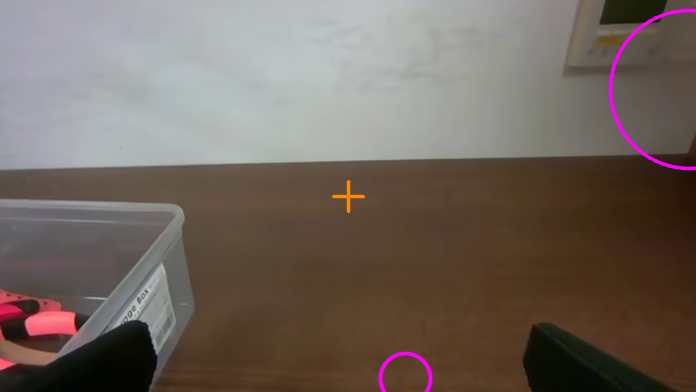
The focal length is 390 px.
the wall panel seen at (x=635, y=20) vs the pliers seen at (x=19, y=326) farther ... the wall panel
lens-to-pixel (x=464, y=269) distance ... 0.391 metres
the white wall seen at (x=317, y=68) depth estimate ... 0.569 metres
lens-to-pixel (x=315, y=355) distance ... 0.300 metres
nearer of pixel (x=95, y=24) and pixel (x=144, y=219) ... pixel (x=144, y=219)
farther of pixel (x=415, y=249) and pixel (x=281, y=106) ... pixel (x=281, y=106)
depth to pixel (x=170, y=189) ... 0.558 metres
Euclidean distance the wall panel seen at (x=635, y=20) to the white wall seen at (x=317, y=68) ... 0.443 metres
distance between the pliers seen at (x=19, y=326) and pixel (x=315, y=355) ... 0.227 metres
